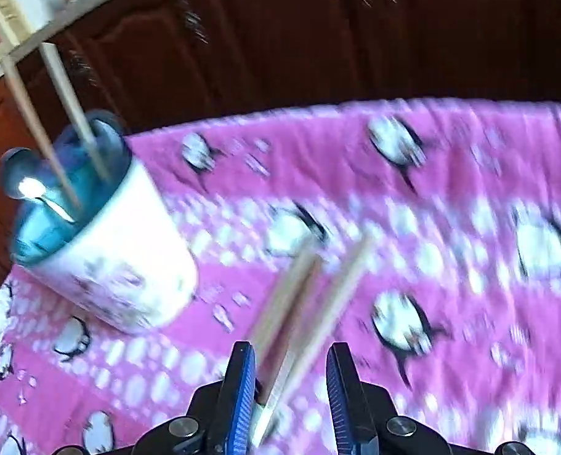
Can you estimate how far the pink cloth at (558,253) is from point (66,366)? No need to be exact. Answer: 16 inches.
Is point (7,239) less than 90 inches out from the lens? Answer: Yes.
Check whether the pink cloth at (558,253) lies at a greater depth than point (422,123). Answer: No.
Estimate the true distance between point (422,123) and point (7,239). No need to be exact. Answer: 51 inches.
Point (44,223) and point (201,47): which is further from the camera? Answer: Point (201,47).
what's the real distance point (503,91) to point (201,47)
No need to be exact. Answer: 29 inches.
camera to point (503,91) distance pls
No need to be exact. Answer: 29 inches.
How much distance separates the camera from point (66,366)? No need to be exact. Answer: 11 inches.
